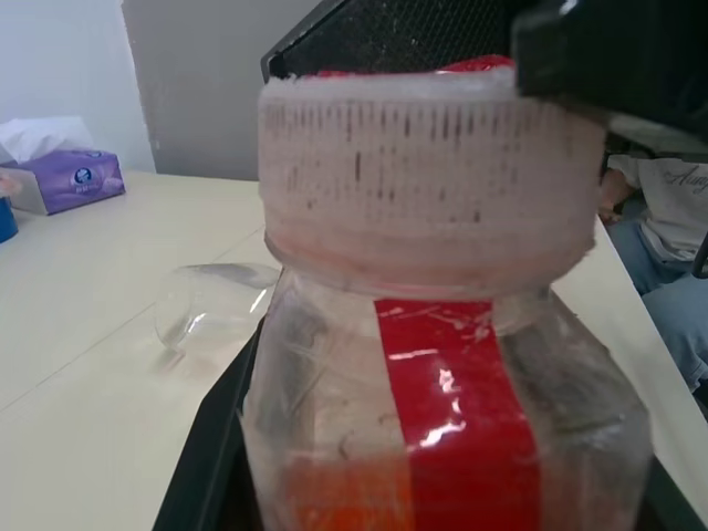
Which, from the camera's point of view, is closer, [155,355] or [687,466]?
[687,466]

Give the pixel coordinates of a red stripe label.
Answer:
(458,397)

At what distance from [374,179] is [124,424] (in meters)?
0.25

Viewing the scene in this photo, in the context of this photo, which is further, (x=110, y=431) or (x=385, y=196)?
(x=110, y=431)

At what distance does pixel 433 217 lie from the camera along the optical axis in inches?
2.41

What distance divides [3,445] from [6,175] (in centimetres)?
43.5

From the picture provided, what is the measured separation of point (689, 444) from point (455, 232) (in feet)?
0.83

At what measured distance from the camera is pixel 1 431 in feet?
0.80

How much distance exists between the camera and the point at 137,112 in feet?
2.61

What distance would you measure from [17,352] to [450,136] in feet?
1.20

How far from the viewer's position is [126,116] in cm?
77.5

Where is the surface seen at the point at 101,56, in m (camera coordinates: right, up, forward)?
(-0.423, 0.350, 0.718)

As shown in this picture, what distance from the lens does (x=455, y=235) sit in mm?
61

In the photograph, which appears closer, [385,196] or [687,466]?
[385,196]

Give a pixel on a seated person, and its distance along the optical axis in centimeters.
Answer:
(664, 220), 94.0 centimeters

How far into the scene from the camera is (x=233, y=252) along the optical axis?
45.0 cm

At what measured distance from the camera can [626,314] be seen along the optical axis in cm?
34.1

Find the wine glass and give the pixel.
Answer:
(210, 305)

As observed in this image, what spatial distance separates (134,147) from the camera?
80.0 centimetres

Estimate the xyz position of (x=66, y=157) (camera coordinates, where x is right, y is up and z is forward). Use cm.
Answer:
(-39.0, 14.8, 58.4)
